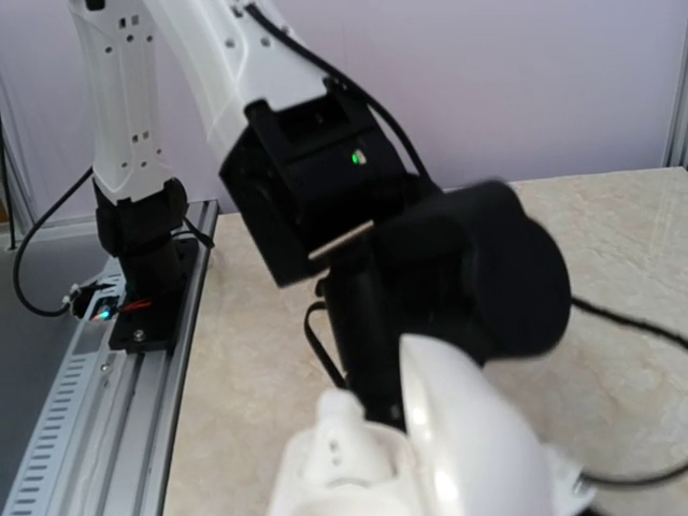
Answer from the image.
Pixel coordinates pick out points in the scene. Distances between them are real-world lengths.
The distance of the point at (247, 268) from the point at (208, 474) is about 28 cm.
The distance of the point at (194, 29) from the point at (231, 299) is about 36 cm.
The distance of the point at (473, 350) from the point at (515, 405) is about 25 cm.
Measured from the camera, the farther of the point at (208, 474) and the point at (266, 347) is the point at (266, 347).
